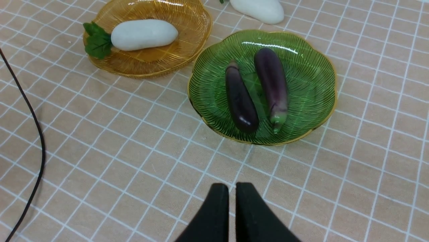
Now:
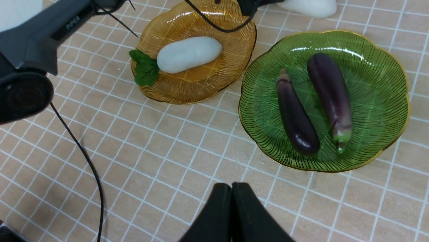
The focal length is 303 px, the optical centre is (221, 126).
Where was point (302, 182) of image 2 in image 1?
[239, 157]
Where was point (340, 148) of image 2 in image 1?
[275, 129]
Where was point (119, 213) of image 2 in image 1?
[47, 177]
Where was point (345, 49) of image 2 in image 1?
[288, 48]
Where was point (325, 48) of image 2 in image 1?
[271, 45]
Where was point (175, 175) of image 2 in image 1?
[114, 144]
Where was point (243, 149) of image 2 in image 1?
[187, 125]
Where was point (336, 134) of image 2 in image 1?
[274, 116]
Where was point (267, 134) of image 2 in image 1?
[212, 113]
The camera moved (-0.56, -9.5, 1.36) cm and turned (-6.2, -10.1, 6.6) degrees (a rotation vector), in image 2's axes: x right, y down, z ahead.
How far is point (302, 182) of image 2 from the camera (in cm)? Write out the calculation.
Match in image 1: (239, 157)
Lens distortion: small
Corrected for the turn = (239, 157) rotated by (6.2, 10.1, -6.6) degrees = (295, 119)
Disparity in y = 119 - 182 = -63 px
Pixels from centre = 119 - 126 = -7 px
Depth = (focal length × move down - pixels from centre × move ahead) / disparity = (303 × (-9.5) - (-7) × 1.36) / (-63) = (-2878.5 - (-9.52)) / (-63) = -2868.98 / (-63) = 45.5 cm
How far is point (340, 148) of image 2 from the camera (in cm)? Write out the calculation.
Match in image 1: (275, 129)
Lens distortion: small
Corrected for the turn = (275, 129) rotated by (6.2, 10.1, -6.6) degrees = (331, 86)
Disparity in y = 86 - 148 = -62 px
Pixels from centre = 86 - 126 = -40 px
Depth = (focal length × move down - pixels from centre × move ahead) / disparity = (303 × (-9.5) - (-40) × 1.36) / (-62) = (-2878.5 - (-54.4)) / (-62) = -2824.1 / (-62) = 45.5 cm
